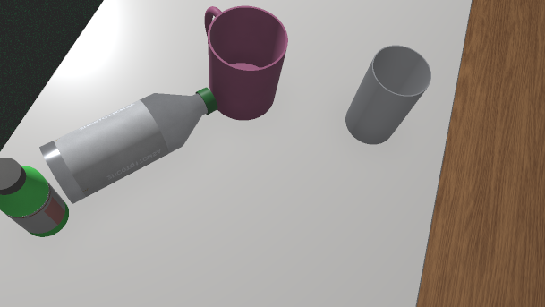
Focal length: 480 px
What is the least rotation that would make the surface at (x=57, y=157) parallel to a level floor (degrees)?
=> 1
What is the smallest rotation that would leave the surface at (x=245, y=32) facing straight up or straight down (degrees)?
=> 89
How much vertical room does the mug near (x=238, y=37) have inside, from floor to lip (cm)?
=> 10.4
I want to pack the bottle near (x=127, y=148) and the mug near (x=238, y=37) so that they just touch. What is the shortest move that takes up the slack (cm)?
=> 0.8
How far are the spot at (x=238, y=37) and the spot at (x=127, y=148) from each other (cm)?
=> 19.1
